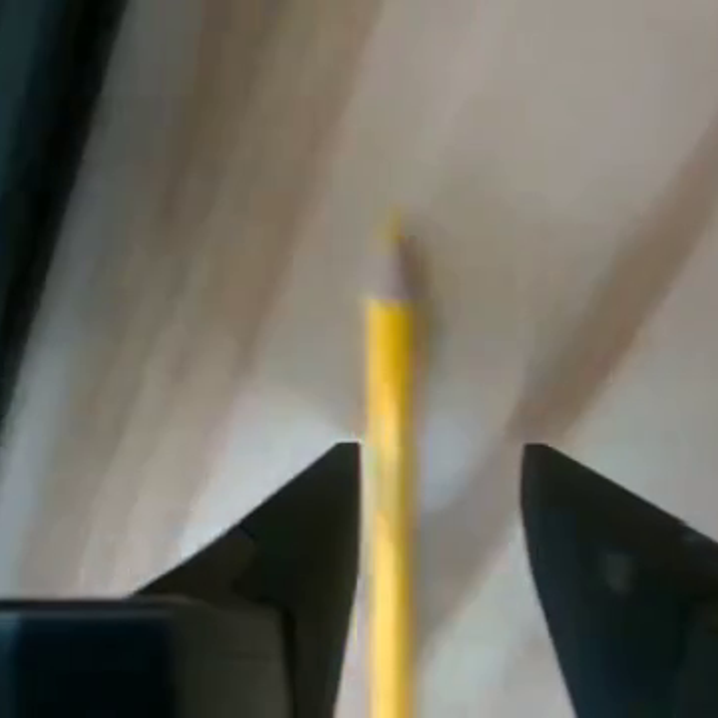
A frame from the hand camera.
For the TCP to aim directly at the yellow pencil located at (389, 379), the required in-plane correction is 1.1 cm to the left and 1.4 cm up.
